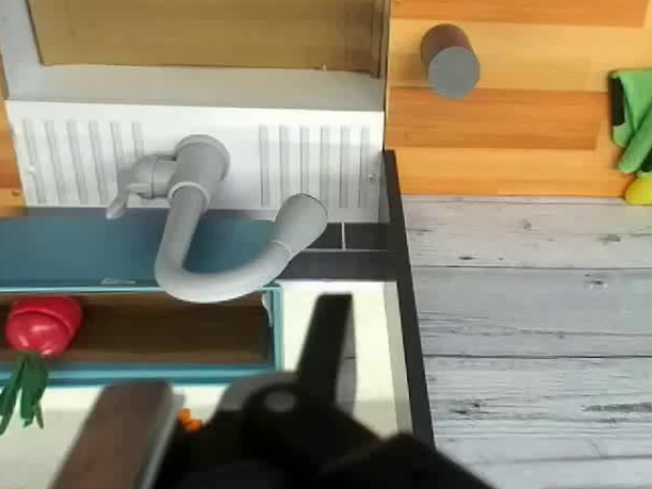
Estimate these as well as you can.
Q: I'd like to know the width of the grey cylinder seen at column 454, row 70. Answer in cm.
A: Looks like 4.3cm.
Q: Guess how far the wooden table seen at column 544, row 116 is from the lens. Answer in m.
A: 0.717m, roughly.
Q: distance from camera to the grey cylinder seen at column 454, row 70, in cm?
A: It's 61.9cm away.
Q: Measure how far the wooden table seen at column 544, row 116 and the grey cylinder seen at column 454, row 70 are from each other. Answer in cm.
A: It's about 13.2cm.
